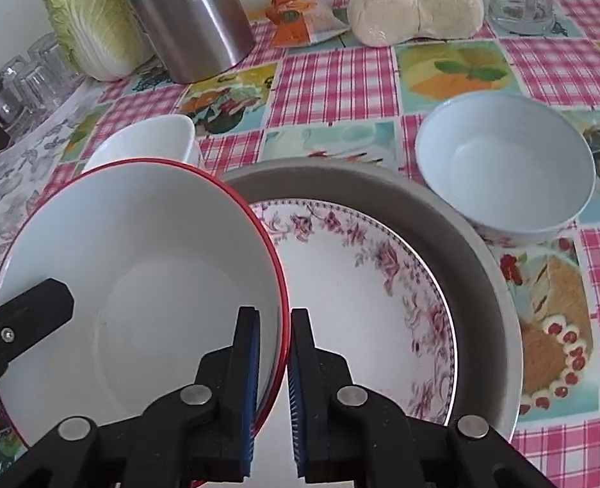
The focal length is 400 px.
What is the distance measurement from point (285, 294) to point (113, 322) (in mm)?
98

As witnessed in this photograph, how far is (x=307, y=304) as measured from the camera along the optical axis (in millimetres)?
215

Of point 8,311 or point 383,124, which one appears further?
point 383,124

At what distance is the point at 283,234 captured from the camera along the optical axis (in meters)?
0.222

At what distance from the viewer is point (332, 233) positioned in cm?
21.0

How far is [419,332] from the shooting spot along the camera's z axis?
0.173 m

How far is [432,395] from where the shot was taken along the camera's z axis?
0.496 ft

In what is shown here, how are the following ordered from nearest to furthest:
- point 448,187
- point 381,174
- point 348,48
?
1. point 381,174
2. point 448,187
3. point 348,48

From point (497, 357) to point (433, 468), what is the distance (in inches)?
3.67

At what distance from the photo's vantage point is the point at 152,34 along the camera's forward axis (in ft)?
1.291

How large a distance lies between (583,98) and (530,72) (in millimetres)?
58

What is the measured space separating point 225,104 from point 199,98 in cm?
4.7

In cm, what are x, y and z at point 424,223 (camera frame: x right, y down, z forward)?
(6.2, -1.0, 18.9)

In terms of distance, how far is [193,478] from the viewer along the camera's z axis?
0.223 ft

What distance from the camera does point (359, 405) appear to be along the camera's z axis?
0.079m

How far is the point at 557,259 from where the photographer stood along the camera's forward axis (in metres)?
0.212

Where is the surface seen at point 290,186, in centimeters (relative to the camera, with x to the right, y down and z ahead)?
(-0.5, -3.3, 22.9)

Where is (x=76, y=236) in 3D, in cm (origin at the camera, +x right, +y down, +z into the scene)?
(-9.0, -0.2, 14.1)

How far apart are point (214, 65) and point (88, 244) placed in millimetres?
354

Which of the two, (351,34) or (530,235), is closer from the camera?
(530,235)

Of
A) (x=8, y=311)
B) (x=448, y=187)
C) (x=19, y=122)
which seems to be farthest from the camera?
(x=19, y=122)

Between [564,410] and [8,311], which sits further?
[564,410]

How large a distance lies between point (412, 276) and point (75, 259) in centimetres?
15.0
